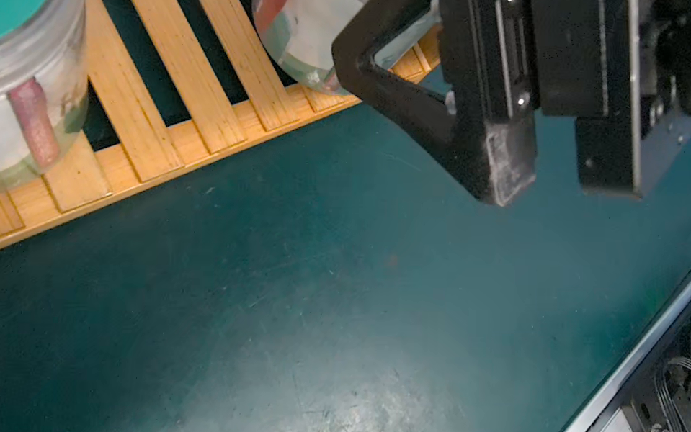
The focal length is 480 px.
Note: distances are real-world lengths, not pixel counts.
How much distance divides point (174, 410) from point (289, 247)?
8.2cm

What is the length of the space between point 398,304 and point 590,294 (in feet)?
0.529

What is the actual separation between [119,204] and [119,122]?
0.035m

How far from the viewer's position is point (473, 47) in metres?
0.113

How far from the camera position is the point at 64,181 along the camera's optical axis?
0.649 ft

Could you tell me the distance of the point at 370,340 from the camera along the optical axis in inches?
10.25

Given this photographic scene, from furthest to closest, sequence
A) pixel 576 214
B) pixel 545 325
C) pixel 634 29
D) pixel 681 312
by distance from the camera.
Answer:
pixel 681 312 > pixel 576 214 > pixel 545 325 > pixel 634 29

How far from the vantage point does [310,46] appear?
22.4 centimetres

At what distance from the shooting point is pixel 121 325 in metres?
0.215

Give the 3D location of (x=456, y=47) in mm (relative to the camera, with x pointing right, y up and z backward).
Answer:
(28, 39, -117)

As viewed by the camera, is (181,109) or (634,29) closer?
(634,29)

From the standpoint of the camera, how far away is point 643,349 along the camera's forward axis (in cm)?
34.8

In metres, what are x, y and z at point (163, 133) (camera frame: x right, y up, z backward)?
(-0.078, 0.034, -0.216)

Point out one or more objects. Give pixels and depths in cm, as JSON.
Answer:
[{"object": "mat", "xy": [230, 309], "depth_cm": 23.4}]

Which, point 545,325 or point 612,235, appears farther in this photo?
point 612,235

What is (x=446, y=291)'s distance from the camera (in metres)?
0.286

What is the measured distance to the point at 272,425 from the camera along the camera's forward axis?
0.232 meters

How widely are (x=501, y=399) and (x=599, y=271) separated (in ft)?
0.425
